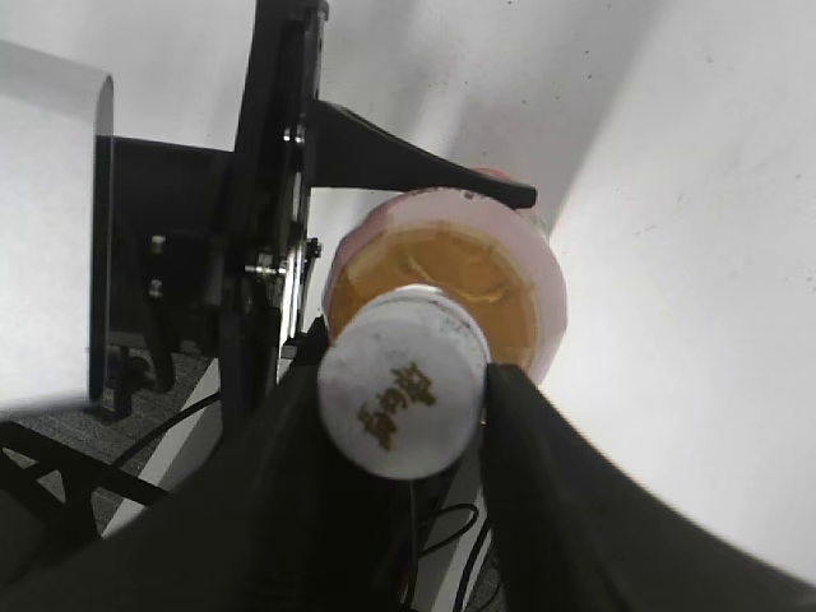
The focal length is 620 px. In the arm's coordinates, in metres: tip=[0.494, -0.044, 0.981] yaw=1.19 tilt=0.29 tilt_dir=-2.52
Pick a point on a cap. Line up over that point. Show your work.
Cap: at (404, 397)
Spot straight below the gripper: (405, 414)
Offset right in the image ≈ 0.004 m
Offset up in the image ≈ 0.011 m
Image right, in the arm's axes = (cos(yaw), sin(yaw)) = (cos(1.19), sin(1.19)) = (0.372, 0.928)
Image up, in the arm's axes = (-sin(yaw), cos(yaw)) = (-0.928, 0.372)
Move = offset right · image right + offset up · image up = 0.004 · (0.372, 0.928) + 0.011 · (-0.928, 0.372) = (-0.009, 0.008) m
Goal = tip + move = (0.494, -0.044) + (-0.009, 0.008) = (0.485, -0.036) m
Length of the move = √((-0.009)² + 0.008²) = 0.012 m
Lined up before moving (within 0.02 m)? 0.012 < 0.02, so yes
